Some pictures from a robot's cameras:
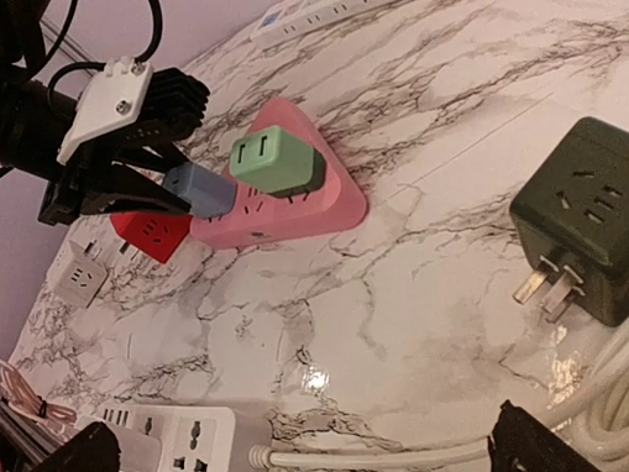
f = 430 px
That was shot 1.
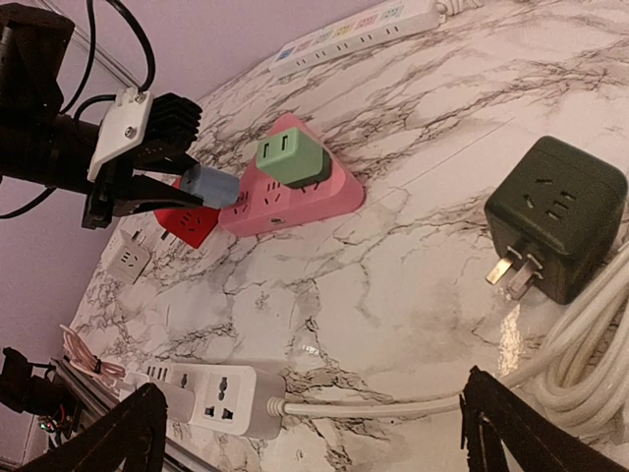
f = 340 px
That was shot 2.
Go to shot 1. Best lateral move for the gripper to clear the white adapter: right.
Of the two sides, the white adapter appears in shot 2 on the left.
